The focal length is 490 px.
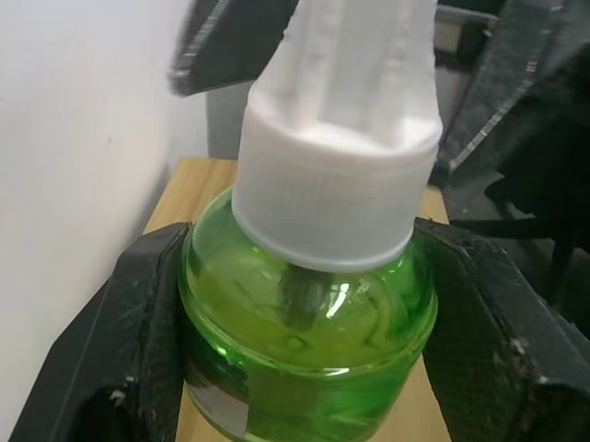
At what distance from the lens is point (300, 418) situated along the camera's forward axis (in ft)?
0.247

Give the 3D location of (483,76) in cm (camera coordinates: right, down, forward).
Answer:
(3.0, -2.3, 8.0)

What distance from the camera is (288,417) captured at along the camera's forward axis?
75mm

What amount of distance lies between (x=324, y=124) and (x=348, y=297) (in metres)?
0.024

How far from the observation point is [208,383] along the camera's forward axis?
2.96 inches

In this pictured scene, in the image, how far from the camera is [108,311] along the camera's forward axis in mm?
64

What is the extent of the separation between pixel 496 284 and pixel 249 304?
0.112 feet

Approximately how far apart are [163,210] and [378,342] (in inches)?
18.58

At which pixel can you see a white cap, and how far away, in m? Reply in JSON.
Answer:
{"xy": [351, 94], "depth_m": 0.059}

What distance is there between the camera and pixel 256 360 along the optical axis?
2.69 inches

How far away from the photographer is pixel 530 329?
0.211 ft

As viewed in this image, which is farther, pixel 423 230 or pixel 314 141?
pixel 423 230

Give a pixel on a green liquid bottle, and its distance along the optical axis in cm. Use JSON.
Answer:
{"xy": [310, 325], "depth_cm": 6.8}

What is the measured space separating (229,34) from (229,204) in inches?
1.50

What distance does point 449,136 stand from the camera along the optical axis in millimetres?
77

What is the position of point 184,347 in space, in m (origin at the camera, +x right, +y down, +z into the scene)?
(-0.017, 0.019, 0.075)

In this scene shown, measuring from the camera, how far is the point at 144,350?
0.059 metres
